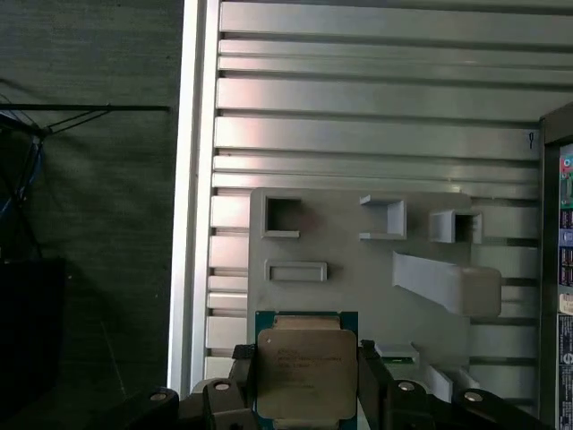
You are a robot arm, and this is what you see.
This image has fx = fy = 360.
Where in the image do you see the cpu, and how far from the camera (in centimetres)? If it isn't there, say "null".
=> x=306, y=372, 15cm
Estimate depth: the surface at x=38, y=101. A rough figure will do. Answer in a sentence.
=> I'd say 124cm.
